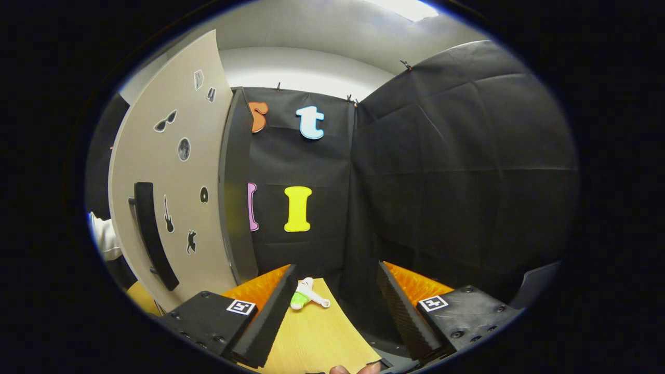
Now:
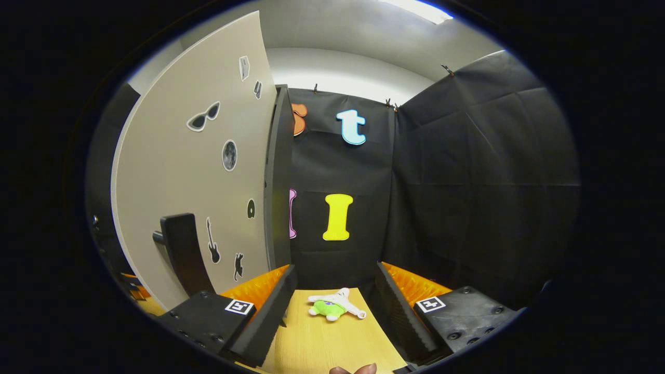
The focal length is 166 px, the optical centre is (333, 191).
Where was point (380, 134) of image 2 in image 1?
[339, 129]
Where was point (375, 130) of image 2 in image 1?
[334, 125]
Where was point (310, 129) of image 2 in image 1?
[270, 125]
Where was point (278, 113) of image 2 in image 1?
[231, 113]
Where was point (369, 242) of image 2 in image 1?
[331, 233]
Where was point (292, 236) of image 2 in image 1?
[253, 228]
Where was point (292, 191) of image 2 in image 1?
[251, 184]
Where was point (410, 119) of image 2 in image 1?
[368, 113]
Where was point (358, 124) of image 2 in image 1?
[317, 120]
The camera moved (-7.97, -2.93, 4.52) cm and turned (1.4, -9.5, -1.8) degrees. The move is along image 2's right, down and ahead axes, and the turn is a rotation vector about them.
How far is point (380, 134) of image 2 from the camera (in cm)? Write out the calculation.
Match in image 1: (339, 129)
Lens distortion: too large to triangulate
Estimated depth: about 100.4 cm
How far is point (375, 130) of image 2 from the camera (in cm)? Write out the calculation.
Match in image 1: (334, 125)
Lens distortion: too large to triangulate
Estimated depth: about 99.3 cm
